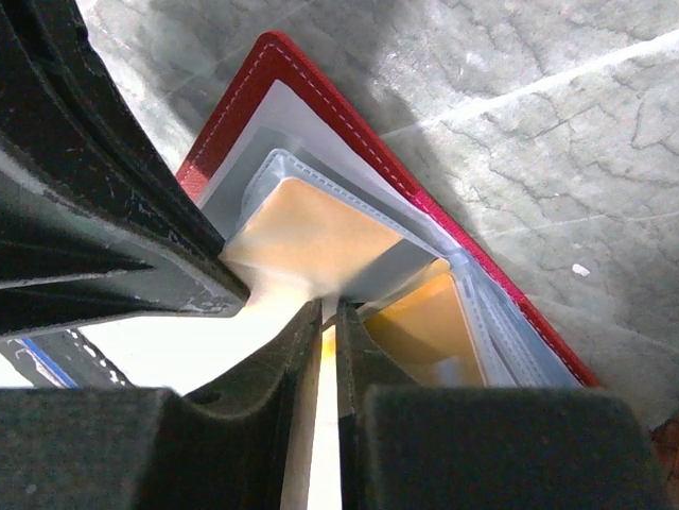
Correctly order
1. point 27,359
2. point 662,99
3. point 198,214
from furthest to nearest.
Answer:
1. point 27,359
2. point 198,214
3. point 662,99

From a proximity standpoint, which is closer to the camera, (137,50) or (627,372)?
(627,372)

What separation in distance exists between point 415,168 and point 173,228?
0.07m

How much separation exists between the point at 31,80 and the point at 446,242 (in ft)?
0.33

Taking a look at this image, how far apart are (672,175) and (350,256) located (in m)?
0.08

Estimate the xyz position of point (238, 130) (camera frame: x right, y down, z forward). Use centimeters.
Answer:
(-3.1, -3.8, 13.9)

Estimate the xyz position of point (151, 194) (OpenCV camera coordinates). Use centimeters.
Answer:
(-4.3, -1.4, 10.5)

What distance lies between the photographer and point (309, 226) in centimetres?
12.1

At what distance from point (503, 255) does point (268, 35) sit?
0.09 meters

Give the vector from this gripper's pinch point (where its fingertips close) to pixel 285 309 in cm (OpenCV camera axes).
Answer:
(-1.3, 0.0, 0.0)

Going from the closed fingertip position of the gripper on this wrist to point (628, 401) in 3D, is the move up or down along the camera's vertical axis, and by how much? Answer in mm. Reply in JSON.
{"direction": "down", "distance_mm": 24}

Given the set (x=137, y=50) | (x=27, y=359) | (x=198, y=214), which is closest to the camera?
(x=198, y=214)

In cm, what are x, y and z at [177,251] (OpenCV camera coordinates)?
(-3.9, -0.1, 11.0)

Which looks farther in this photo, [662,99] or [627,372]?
[627,372]

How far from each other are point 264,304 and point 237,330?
2.46 inches

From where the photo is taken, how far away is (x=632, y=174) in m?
0.10

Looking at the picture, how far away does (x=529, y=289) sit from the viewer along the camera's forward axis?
12.9 cm

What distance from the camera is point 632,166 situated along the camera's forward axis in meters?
0.10

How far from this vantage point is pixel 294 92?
0.13 metres

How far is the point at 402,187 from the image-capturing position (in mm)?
126

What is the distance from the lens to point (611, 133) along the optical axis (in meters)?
0.10

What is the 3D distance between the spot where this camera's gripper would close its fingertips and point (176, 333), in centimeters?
11.2

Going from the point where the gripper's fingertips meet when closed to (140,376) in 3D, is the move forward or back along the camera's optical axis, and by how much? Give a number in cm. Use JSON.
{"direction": "forward", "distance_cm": 12.3}

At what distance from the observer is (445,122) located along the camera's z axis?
116 mm

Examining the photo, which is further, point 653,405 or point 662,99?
point 653,405

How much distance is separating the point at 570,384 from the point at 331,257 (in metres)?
0.08

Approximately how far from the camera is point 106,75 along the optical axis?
0.10 meters
